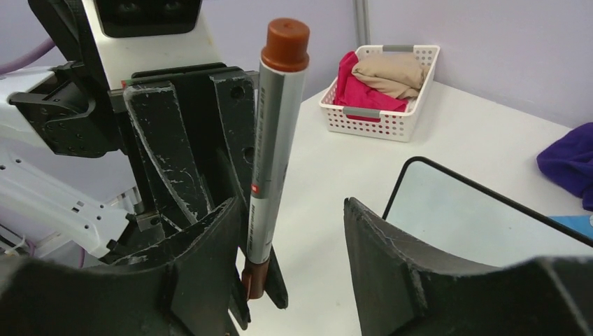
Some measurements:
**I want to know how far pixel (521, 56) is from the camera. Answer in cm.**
59 cm

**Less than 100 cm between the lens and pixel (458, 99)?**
yes

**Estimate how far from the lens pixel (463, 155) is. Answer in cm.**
58 cm

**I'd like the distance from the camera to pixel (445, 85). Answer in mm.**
757 mm

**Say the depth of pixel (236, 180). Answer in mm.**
159 mm

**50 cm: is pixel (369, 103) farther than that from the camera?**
yes

